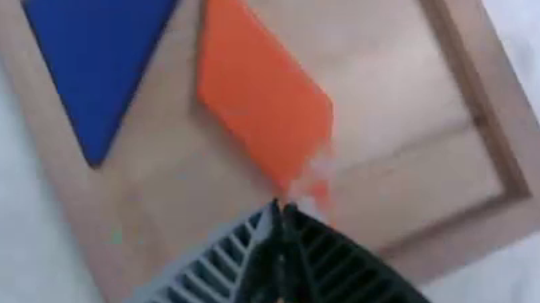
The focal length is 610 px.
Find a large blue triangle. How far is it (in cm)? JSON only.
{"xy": [107, 35], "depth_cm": 14.0}
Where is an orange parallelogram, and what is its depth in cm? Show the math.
Pixel: (264, 93)
Edges: (223, 126), (298, 63)
Size in pixels = √((298 - 223)² + (126 - 63)²) = 98 px
Physical size ≈ 2.4 cm
Distance = focal length × physical size / size in pixels = 610 × 2.4 / 98 = 14.9 cm
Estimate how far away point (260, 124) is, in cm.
14.8
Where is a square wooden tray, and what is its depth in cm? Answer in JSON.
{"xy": [492, 81], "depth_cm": 15.0}
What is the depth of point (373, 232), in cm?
15.0
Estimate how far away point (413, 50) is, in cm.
15.0
